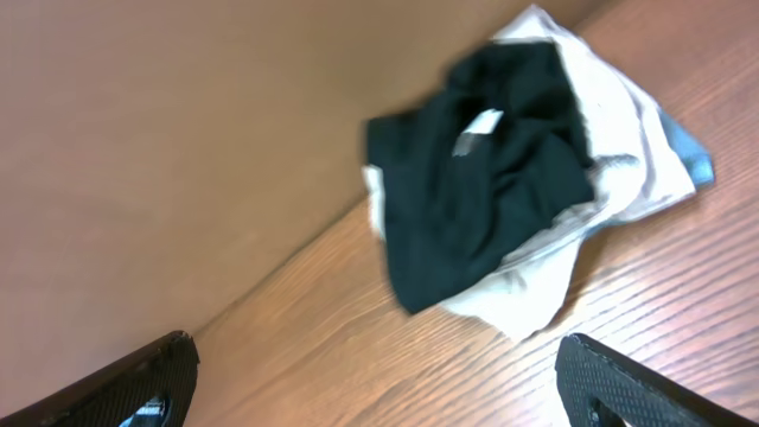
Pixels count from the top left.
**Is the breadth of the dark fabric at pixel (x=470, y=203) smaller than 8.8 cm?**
No

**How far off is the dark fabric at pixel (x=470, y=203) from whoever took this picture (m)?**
0.30 m

